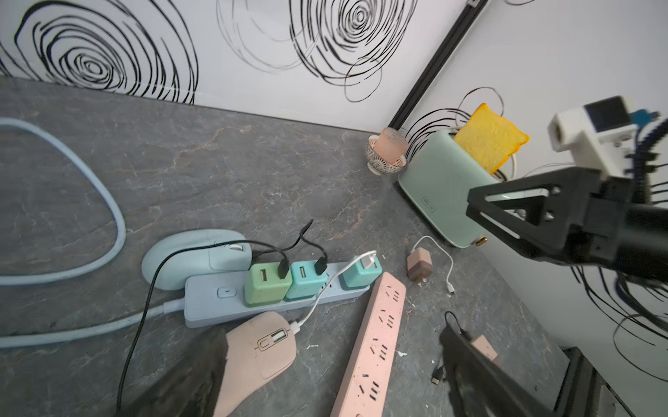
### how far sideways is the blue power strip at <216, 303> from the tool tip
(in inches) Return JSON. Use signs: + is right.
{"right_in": -4.6}

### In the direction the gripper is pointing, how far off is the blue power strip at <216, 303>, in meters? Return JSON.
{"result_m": 0.112}

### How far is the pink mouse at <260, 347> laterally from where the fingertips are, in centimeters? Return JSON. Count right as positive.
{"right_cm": -6.9}

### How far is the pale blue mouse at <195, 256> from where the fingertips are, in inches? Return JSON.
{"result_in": 8.5}

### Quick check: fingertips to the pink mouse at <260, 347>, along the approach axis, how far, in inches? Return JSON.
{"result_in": 3.3}

